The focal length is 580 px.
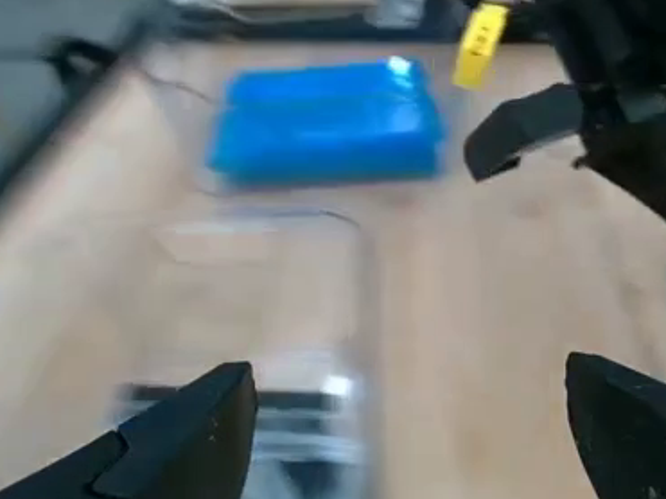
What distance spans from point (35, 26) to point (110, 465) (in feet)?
12.344

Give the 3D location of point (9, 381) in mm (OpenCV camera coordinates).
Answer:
(-216, 89, 391)

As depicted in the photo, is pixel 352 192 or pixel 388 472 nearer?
pixel 388 472

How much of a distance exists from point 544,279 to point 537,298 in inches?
0.88

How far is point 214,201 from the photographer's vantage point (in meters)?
0.528

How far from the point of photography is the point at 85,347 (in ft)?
1.344

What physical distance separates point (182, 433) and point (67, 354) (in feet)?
1.224

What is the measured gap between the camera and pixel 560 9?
0.257 metres

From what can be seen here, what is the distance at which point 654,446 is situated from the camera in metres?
0.077

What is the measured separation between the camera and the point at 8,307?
0.445m

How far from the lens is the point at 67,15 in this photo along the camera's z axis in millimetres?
3324

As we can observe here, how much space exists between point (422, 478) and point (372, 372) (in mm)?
78

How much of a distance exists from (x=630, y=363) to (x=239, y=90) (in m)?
0.441

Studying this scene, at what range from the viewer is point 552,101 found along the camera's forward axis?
0.251 metres

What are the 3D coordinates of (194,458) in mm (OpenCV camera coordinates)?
(-18, 27, 76)

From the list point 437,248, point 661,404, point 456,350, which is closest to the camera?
point 661,404

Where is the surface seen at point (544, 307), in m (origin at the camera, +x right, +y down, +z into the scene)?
(0.148, 0.041, 0.400)

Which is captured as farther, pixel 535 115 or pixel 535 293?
pixel 535 293

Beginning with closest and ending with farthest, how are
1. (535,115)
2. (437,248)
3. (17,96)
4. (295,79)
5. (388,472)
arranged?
1. (535,115)
2. (388,472)
3. (437,248)
4. (295,79)
5. (17,96)

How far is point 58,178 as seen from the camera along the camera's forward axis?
22.65 inches

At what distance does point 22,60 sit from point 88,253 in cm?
308.2

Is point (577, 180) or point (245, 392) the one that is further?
point (577, 180)

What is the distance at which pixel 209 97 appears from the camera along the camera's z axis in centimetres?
68.1
